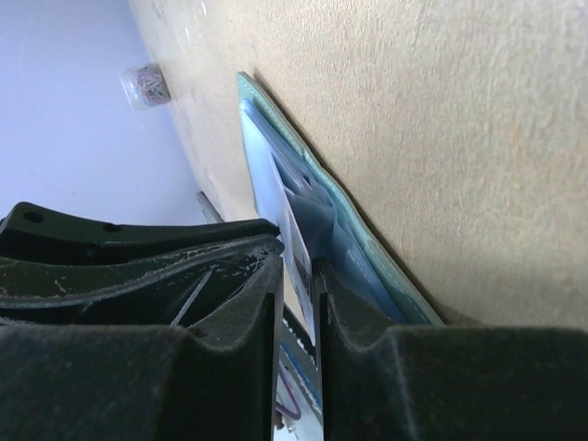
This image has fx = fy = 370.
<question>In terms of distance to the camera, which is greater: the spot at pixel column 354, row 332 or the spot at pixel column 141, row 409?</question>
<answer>the spot at pixel column 354, row 332</answer>
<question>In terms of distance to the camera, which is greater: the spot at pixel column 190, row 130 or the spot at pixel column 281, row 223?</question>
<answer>the spot at pixel column 190, row 130</answer>
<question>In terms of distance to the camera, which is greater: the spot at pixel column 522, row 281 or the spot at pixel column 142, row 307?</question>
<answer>the spot at pixel column 142, row 307</answer>
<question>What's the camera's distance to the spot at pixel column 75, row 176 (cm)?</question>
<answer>64.8 cm</answer>
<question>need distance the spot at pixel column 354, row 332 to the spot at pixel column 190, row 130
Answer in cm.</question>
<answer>44.7 cm</answer>
